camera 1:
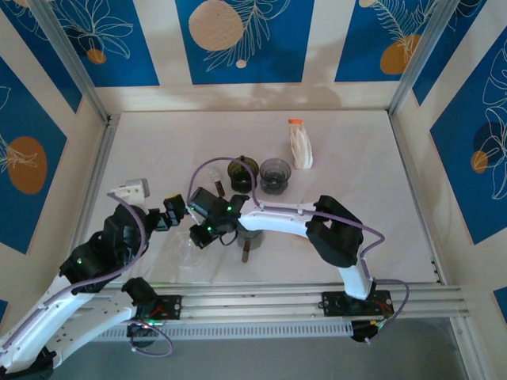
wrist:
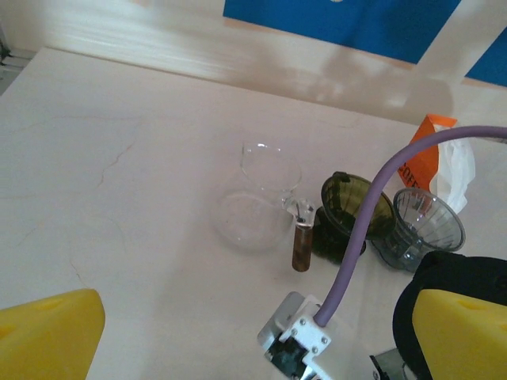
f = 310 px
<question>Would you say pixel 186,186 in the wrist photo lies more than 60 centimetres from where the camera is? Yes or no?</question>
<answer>no</answer>
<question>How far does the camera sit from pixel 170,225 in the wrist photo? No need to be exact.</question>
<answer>It's roughly 41 centimetres from the lens.</answer>
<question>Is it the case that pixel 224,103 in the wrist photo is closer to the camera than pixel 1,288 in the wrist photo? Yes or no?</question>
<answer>no</answer>
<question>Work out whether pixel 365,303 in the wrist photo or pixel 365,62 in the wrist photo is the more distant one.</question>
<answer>Pixel 365,62 in the wrist photo is further.</answer>
